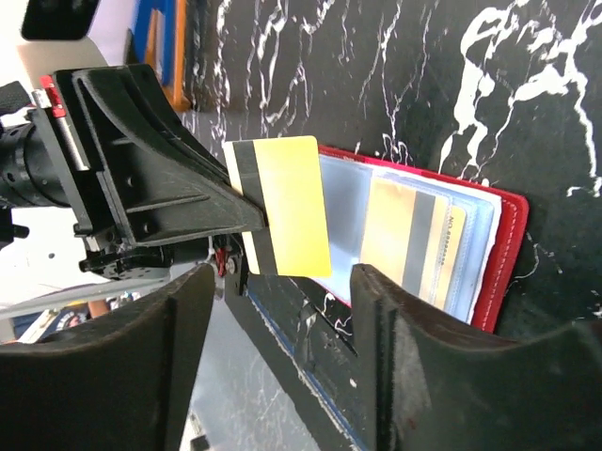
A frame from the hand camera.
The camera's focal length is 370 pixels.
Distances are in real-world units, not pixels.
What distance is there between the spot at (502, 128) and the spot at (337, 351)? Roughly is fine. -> 20 centimeters
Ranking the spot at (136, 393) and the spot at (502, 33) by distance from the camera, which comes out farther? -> the spot at (502, 33)
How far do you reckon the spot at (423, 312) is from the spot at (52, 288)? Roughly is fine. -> 43 centimeters
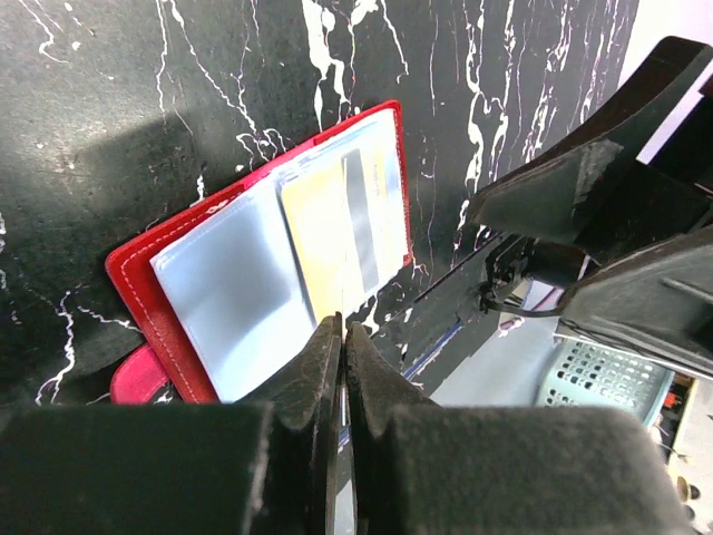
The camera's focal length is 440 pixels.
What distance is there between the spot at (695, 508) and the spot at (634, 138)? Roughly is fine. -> 294 centimeters
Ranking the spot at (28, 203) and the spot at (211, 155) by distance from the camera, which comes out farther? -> the spot at (211, 155)
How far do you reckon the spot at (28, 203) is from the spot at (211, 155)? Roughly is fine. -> 6 centimeters
